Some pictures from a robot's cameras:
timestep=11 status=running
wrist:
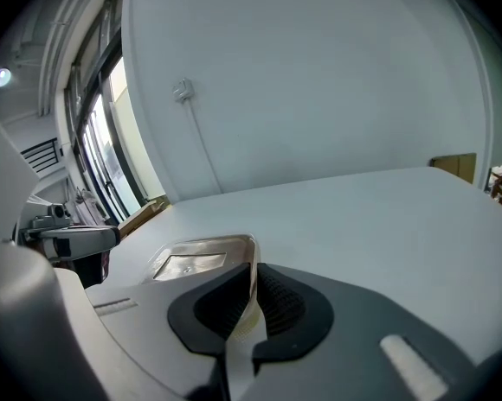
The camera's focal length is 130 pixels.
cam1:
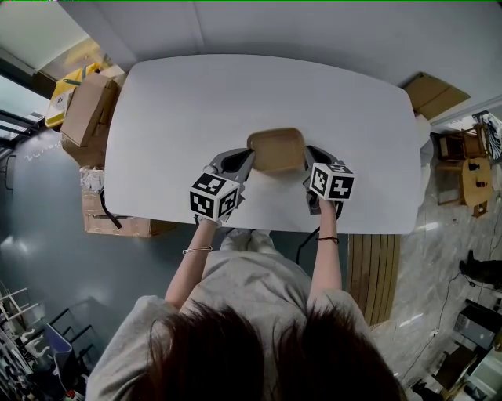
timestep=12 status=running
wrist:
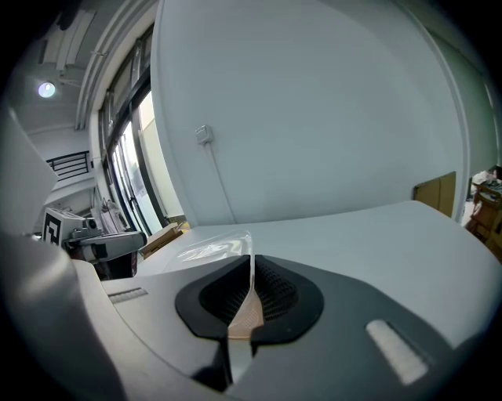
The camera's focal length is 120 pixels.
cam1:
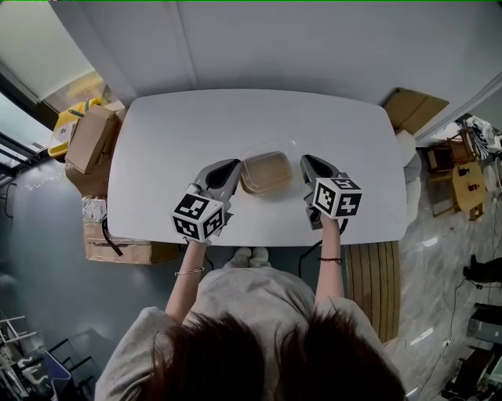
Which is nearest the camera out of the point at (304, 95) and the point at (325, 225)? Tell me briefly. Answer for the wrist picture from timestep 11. The point at (325, 225).
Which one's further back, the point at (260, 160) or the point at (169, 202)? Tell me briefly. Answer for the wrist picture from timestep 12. The more distant is the point at (169, 202).
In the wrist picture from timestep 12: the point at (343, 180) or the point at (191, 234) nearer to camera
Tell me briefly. That's the point at (343, 180).
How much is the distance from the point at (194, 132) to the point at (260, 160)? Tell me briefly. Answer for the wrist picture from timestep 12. Roughly 411 mm.
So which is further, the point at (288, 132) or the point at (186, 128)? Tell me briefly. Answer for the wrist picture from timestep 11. The more distant is the point at (186, 128).
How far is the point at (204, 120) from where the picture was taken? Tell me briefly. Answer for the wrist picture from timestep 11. Roughly 489 mm from the viewpoint.
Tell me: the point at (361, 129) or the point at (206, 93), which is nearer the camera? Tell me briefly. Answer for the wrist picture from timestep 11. Closer: the point at (361, 129)
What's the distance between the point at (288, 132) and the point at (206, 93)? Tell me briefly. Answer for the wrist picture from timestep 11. Roughly 374 mm.
